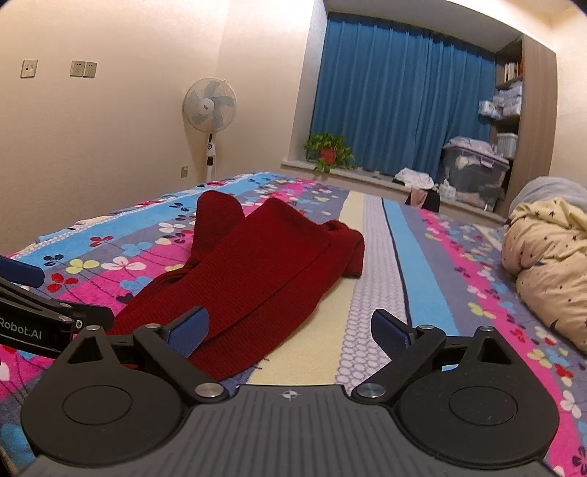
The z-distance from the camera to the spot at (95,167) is 4.2 ft.
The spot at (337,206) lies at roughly 3.9 ft from the camera.
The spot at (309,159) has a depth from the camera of 7.6 ft.
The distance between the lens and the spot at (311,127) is 8.6 ft.
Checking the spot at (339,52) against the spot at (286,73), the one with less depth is the spot at (286,73).
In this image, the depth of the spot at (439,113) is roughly 7.1 ft.
